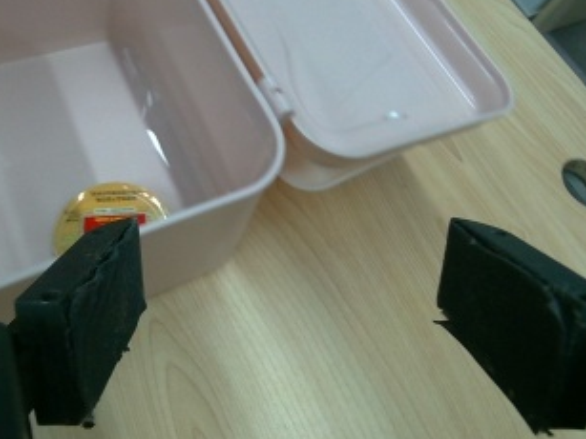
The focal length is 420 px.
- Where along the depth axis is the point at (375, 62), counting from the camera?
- I'd estimate 25.0 cm.
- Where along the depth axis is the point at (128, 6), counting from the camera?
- I'd estimate 29.0 cm.
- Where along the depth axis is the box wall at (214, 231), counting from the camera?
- I'd estimate 18.5 cm.
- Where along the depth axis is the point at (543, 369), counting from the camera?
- I'd estimate 7.2 cm.
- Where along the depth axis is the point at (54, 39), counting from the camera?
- I'd estimate 29.8 cm.
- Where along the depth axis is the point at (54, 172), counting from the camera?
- I'd estimate 26.7 cm.
